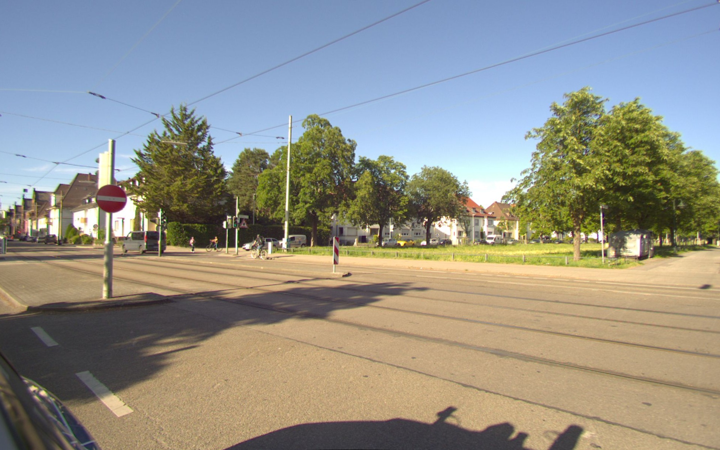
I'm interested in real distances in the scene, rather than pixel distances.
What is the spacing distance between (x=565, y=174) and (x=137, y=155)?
45.5 meters

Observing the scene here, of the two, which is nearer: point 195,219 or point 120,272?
point 120,272

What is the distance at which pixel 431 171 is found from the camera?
5214cm

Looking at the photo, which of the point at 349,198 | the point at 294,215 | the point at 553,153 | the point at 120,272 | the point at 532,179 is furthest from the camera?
the point at 349,198

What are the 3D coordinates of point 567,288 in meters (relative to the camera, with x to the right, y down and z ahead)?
(6.23, 1.84, 10.94)

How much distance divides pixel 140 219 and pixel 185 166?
440 inches

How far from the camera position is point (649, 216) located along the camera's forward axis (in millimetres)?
31990

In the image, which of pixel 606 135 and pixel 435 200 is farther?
pixel 435 200

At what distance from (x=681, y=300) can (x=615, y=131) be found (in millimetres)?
12626

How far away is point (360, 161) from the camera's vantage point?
44.0m

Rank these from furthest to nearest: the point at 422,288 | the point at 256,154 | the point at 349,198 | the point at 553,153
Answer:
the point at 256,154
the point at 349,198
the point at 553,153
the point at 422,288

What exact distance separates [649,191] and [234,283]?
26.2m

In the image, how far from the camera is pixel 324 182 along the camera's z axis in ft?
118

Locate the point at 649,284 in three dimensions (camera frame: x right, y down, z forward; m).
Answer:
(10.17, 2.03, 12.88)

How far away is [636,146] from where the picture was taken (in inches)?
716

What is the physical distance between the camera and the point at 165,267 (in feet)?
59.7

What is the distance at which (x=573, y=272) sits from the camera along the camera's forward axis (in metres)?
16.1

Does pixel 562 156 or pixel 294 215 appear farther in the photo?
pixel 294 215

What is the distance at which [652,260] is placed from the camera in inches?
866

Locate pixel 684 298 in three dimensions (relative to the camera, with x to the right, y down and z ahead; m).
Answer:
(8.19, 1.79, 9.27)

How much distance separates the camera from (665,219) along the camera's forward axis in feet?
106

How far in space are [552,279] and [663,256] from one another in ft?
52.8

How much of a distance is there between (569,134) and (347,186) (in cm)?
2103
